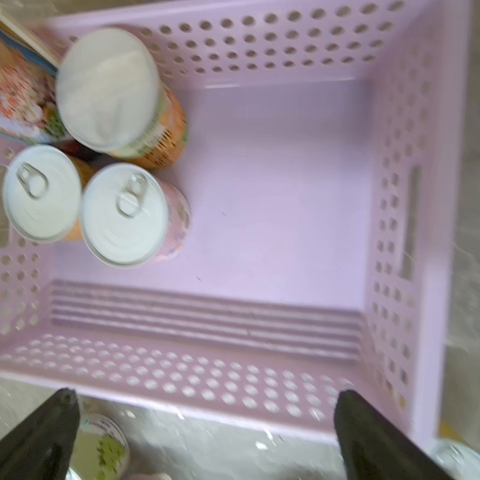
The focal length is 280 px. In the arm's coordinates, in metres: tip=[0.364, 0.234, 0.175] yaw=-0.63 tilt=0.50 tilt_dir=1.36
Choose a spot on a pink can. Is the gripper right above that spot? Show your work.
Pink can: at (134, 208)
Going straight down, the gripper lands at: (240, 303)
Offset right in the image ≈ -0.078 m
Offset up in the image ≈ 0.077 m
Image right, in the arm's axes = (cos(yaw), sin(yaw)) = (cos(-0.63), sin(-0.63)) = (0.808, -0.589)
Image up, in the arm's axes = (-sin(yaw), cos(yaw)) = (0.589, 0.808)
Move = offset right × image right + offset up × image up = -0.078 × (0.808, -0.589) + 0.077 × (0.589, 0.808) = (-0.018, 0.108) m
Target = tip + move = (0.364, 0.234) + (-0.018, 0.108) = (0.346, 0.342) m
Length of the move = √((-0.018)² + 0.108²) = 0.109 m
Lined up (within 0.02 m)? 0.109 ≥ 0.02, so no
